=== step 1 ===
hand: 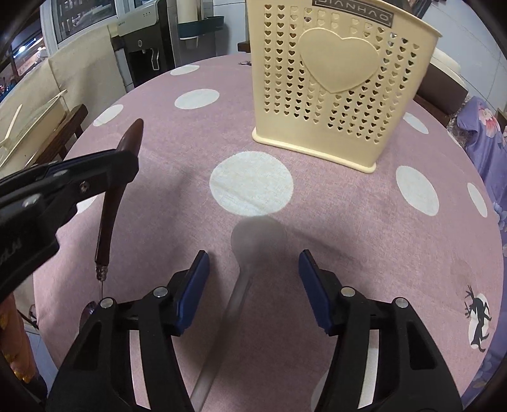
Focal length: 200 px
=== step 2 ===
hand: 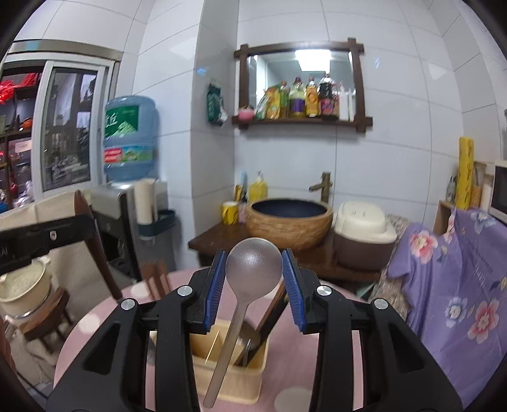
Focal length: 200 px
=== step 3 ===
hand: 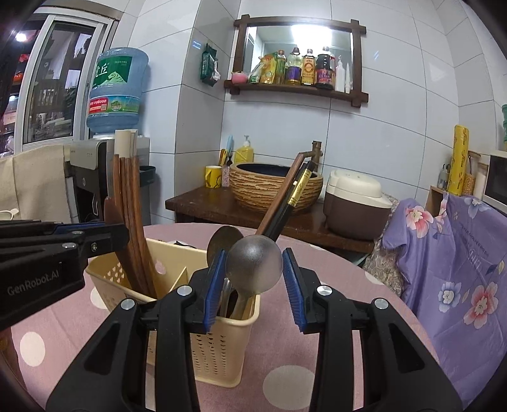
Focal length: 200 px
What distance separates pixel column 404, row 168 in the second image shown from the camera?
32.0 inches
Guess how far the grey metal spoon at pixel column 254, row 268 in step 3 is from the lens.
4.4 inches
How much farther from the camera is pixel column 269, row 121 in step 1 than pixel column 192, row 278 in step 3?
3.1 inches
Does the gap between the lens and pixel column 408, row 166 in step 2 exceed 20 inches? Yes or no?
Yes
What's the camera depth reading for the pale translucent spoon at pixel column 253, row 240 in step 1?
5.3 inches
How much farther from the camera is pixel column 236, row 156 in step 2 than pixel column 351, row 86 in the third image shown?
15.3 inches
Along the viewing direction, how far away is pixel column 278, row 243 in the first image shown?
5.2 inches
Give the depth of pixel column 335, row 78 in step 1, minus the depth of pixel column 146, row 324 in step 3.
1.9 inches
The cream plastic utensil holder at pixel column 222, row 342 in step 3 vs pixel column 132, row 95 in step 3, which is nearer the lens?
The cream plastic utensil holder at pixel column 222, row 342 in step 3
